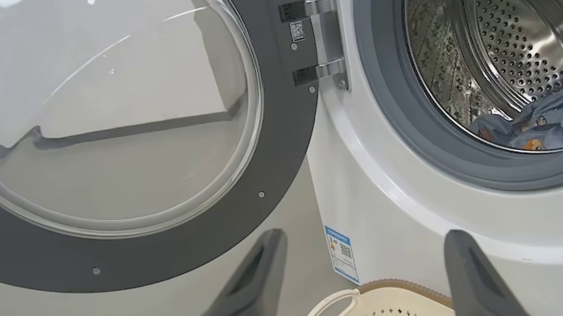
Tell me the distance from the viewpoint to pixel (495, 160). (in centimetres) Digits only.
39.3

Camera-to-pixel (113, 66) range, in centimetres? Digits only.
41.0

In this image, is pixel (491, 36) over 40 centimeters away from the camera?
yes

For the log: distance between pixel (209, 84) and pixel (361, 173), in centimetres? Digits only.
22.9

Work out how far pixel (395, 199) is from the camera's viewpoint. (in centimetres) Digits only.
50.6

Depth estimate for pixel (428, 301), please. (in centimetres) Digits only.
48.7

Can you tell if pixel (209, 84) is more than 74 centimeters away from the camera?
no

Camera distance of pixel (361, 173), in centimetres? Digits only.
53.9

